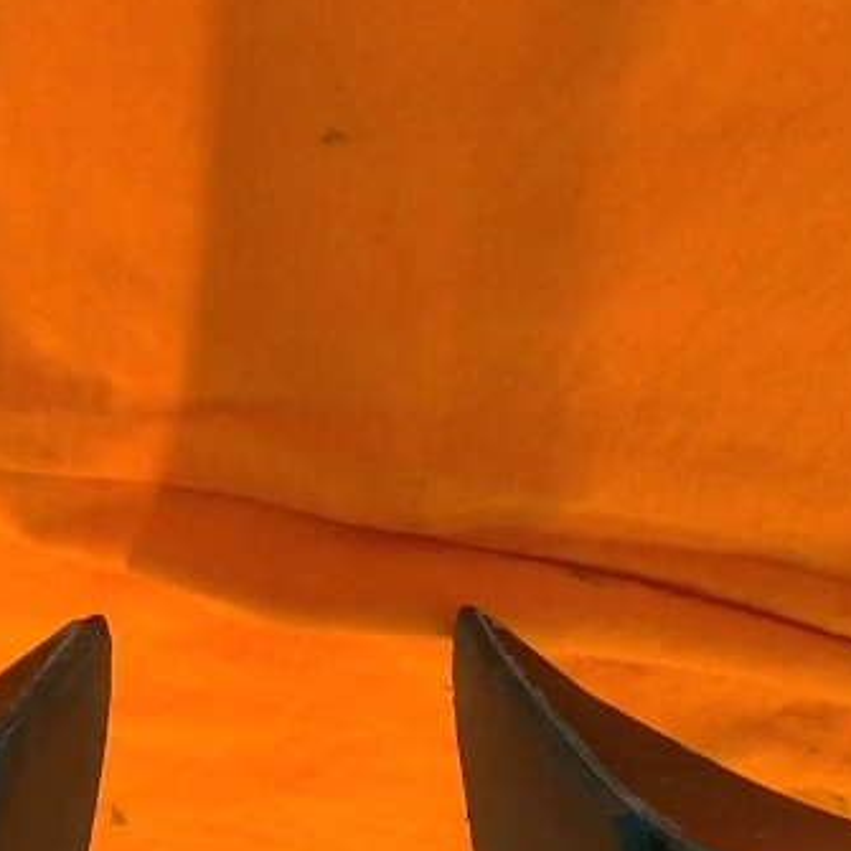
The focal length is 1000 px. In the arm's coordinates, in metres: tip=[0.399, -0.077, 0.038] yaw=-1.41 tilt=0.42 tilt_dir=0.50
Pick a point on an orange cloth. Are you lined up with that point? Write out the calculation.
Orange cloth: pixel (260, 283)
Spot straight below the gripper: (291, 592)
Gap right in the picture ≈ -0.005 m
Gap up in the picture ≈ 0.048 m
Picture right, in the arm's axes = (cos(yaw), sin(yaw)) = (cos(-1.41), sin(-1.41)) = (0.160, -0.987)
Picture up, in the arm's axes = (-sin(yaw), cos(yaw)) = (0.987, 0.160)
Move = gap right · picture right + gap up · picture up = -0.005 · (0.160, -0.987) + 0.048 · (0.987, 0.160) = (0.047, 0.013) m
Target = tip + move = (0.399, -0.077) + (0.047, 0.013) = (0.446, -0.064) m
Distance to move = √(0.047² + 0.013²) = 0.049 m
Lined up (within 0.02 m)? 0.049 ≥ 0.02, so no
